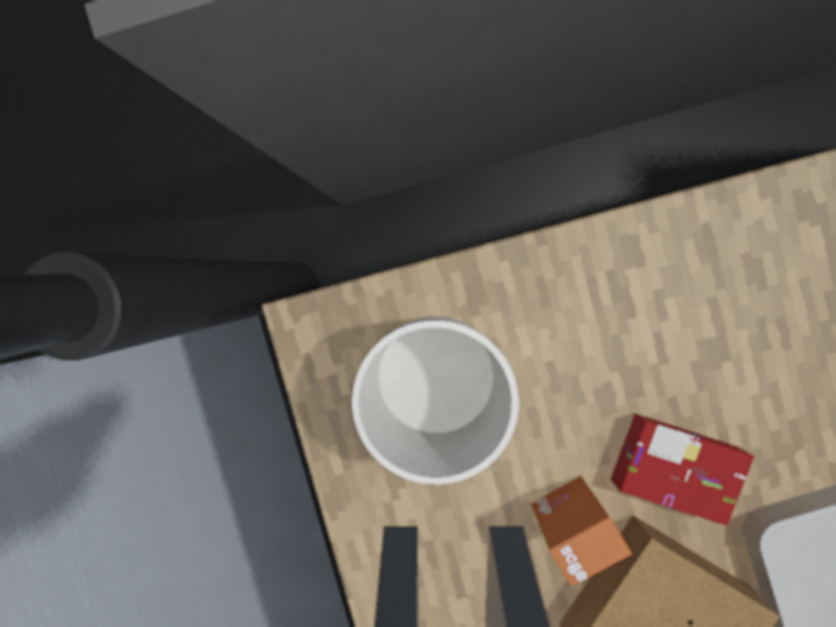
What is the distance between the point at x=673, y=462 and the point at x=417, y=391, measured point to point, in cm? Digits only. 21.0
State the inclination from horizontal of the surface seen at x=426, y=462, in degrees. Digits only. 88
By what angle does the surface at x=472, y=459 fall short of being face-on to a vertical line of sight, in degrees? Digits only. 87
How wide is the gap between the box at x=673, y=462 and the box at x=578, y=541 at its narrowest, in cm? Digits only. 1.9
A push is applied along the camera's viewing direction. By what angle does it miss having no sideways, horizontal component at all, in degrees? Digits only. 5
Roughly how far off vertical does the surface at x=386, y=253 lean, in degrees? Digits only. 90
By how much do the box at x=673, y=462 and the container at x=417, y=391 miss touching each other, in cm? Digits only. 11.3
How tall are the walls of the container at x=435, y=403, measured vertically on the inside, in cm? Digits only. 8.7
